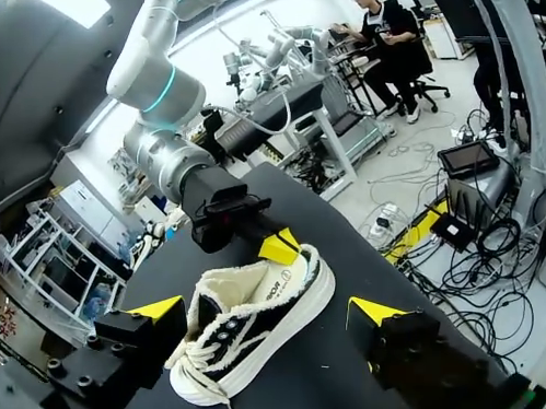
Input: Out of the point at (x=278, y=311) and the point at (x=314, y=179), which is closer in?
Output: point at (x=278, y=311)
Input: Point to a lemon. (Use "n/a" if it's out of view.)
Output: n/a
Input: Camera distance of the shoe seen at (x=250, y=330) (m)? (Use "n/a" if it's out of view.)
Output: 0.20
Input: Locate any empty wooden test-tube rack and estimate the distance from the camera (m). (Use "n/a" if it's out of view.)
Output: n/a
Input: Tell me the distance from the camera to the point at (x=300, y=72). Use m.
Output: 1.78
